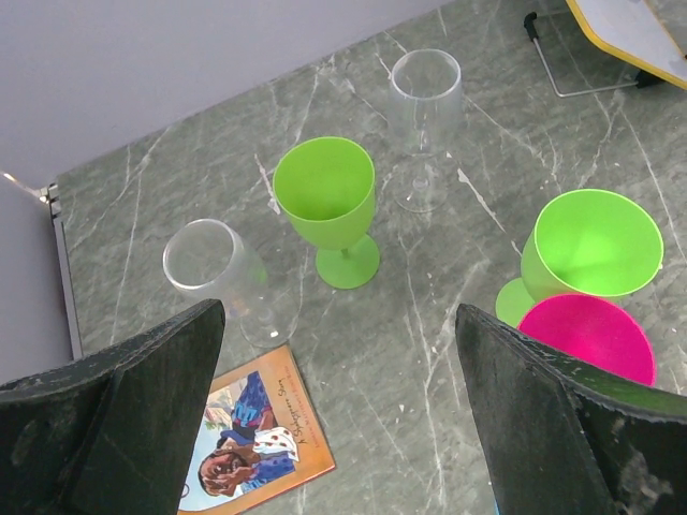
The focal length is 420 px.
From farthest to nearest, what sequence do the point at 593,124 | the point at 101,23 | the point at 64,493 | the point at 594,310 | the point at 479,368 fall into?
the point at 593,124, the point at 101,23, the point at 594,310, the point at 479,368, the point at 64,493

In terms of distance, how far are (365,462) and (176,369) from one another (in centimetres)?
34.4

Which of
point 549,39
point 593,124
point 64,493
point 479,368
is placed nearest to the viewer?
point 64,493

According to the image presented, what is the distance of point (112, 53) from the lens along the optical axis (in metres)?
0.50

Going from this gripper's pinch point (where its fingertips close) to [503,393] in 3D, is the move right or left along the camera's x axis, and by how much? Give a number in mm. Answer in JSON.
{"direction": "right", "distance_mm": 39}

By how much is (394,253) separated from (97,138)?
449 millimetres

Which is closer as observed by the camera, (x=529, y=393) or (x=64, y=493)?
(x=64, y=493)

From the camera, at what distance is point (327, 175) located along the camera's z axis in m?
0.39

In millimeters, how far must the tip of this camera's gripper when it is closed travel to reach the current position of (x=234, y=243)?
185

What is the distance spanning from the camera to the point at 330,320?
18.27 inches

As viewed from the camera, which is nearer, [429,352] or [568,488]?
[568,488]

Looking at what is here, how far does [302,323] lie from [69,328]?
0.984ft

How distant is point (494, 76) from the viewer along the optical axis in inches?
22.37

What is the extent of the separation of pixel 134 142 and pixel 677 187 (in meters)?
0.70

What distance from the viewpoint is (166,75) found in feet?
1.82

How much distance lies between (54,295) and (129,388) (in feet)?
1.86

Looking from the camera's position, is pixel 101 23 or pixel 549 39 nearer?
pixel 101 23

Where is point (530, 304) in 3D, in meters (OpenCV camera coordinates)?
(0.197, 0.046, 0.438)

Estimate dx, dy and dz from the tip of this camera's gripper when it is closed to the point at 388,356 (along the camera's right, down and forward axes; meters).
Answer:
(0.046, 0.082, 0.290)

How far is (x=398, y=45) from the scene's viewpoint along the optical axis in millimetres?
615

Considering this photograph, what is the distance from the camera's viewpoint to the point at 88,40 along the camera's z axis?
0.48 meters

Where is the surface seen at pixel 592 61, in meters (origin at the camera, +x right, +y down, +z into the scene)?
(0.333, -0.266, 0.555)

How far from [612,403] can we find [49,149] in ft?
2.28

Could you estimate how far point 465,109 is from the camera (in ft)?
1.81

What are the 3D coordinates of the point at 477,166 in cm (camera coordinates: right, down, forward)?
(16.6, -11.5, 51.6)

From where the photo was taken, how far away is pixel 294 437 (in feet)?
1.36

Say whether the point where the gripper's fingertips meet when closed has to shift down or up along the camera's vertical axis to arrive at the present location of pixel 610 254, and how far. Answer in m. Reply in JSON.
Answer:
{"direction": "up", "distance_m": 0.023}
